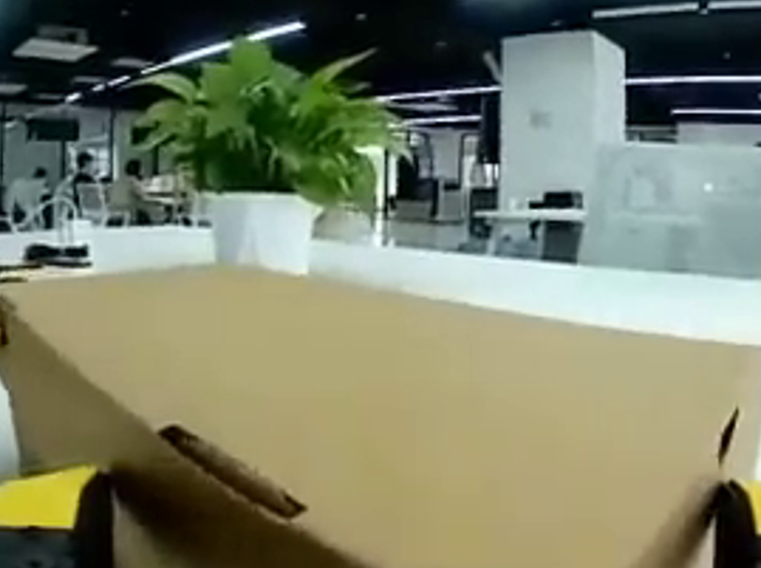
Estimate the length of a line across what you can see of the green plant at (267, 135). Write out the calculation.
Actual span ~ 17.1 cm
Edge pixels: (261, 189), (277, 63)
Span in the image = sqrt((277 - 261)**2 + (189 - 63)**2) = 127 px
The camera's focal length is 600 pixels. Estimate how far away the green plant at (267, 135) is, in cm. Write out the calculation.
Depth = focal length * actual span / span in the image = 600 * 17.1 / 127 = 80.8 cm
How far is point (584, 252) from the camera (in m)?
1.147
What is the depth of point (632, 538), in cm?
7.6
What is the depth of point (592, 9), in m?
4.795
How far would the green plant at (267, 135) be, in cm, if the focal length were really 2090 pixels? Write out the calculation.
Depth = focal length * actual span / span in the image = 2090 * 17.1 / 127 = 281.4 cm
